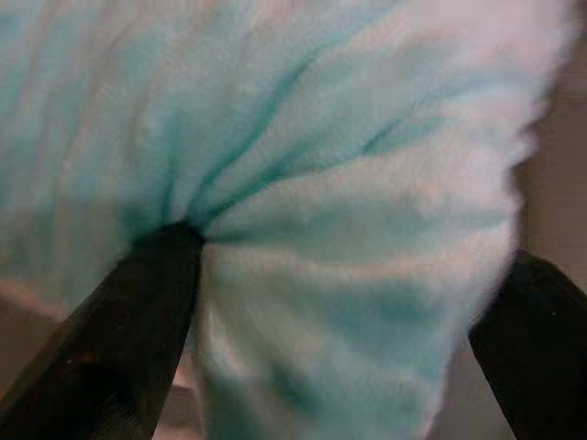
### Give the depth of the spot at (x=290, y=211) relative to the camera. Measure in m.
0.072

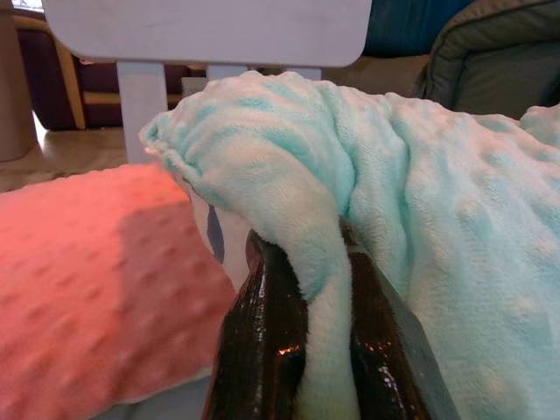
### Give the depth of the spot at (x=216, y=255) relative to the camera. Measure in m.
0.130

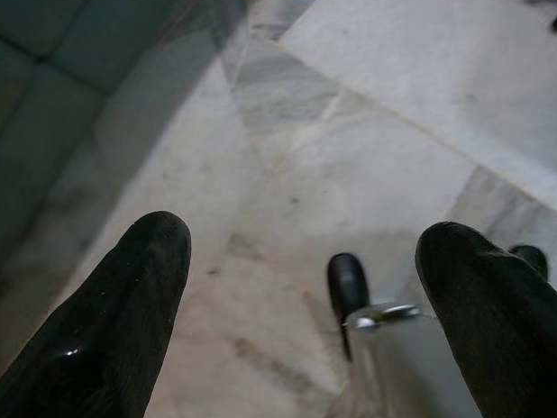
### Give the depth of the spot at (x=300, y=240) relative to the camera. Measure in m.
0.681

